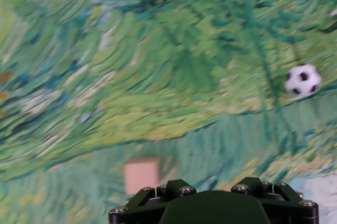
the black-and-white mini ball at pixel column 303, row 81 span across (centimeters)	3.7
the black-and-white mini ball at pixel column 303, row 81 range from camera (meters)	0.326
